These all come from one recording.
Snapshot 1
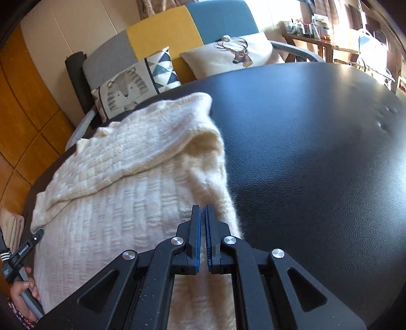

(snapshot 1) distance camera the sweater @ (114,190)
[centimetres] About 18.8 centimetres.
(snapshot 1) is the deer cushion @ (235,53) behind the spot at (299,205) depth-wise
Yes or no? Yes.
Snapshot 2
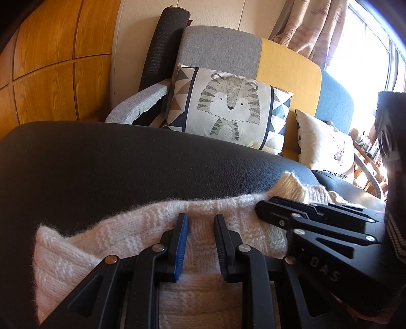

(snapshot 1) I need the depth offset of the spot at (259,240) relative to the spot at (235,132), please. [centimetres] About -9.1 centimetres.
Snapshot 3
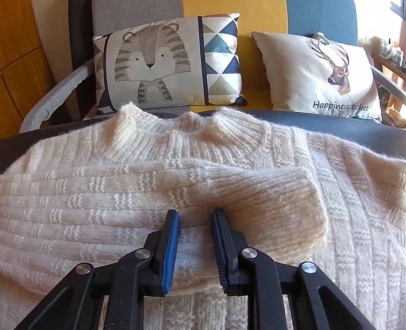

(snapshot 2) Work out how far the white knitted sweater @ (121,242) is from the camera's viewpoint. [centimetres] About 9.8 centimetres.
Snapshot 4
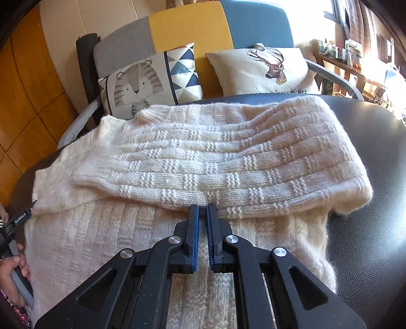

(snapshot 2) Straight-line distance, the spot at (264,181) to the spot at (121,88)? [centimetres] About 112.9 centimetres.
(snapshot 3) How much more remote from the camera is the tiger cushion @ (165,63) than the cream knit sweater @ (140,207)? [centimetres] About 40.9 centimetres.
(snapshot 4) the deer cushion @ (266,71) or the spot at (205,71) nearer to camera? The deer cushion @ (266,71).
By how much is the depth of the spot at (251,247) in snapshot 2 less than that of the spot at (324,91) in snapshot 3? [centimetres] 46.3 centimetres.
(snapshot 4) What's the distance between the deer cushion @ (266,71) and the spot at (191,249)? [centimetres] About 75.0 centimetres.
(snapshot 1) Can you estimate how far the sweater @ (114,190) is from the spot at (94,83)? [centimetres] About 96.5 centimetres.
